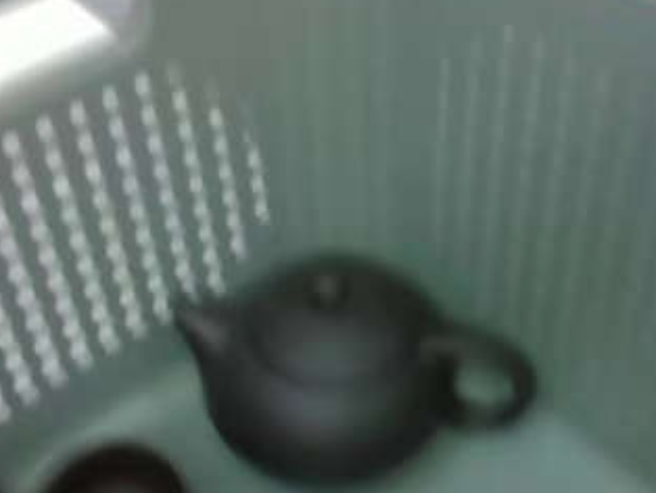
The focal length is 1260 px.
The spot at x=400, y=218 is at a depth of 42 cm.
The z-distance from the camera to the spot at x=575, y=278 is 37 cm.
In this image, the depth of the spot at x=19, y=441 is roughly 40 cm.
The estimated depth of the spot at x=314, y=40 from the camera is 38 cm.
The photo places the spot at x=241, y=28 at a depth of 37 cm.
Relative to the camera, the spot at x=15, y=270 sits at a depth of 37 cm.
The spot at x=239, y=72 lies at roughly 38 cm from the camera.
